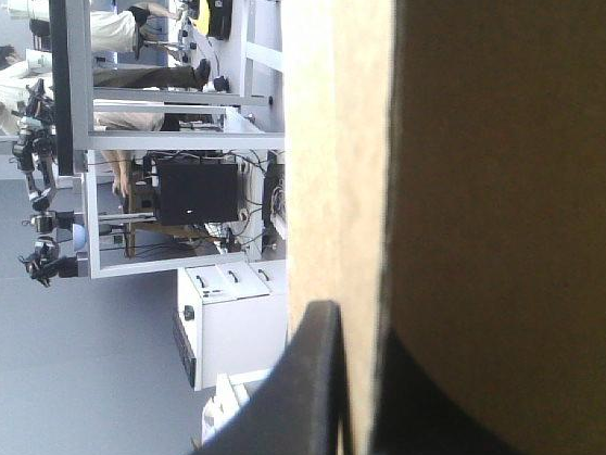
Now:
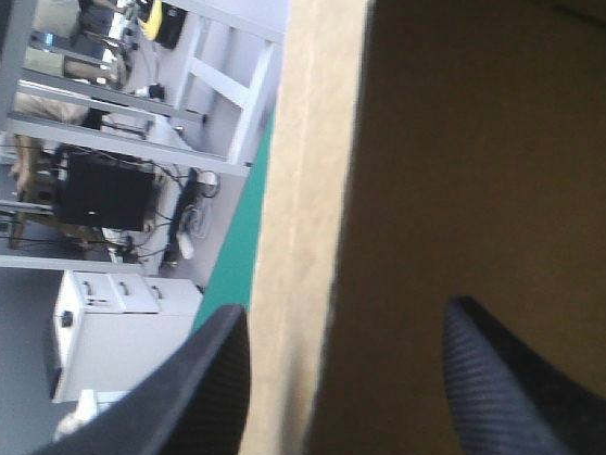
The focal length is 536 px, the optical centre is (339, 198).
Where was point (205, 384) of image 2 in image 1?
on the gripper
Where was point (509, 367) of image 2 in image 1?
on the gripper
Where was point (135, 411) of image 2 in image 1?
on the gripper
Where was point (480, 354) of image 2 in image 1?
on the gripper
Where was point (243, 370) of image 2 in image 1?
on the gripper
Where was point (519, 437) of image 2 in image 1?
on the gripper
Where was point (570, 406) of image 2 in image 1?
on the gripper
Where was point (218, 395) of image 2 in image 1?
on the gripper
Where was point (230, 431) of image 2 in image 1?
on the gripper
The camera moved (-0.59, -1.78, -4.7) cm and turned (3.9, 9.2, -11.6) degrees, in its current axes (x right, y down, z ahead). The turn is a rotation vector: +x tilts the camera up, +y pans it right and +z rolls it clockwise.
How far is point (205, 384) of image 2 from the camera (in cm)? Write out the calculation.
In image 1: it moves with the camera, so can't triangulate
Estimated depth ≈ 8.8 cm
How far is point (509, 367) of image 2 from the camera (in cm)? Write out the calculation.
In image 1: it moves with the camera, so can't triangulate
Estimated depth ≈ 8.6 cm
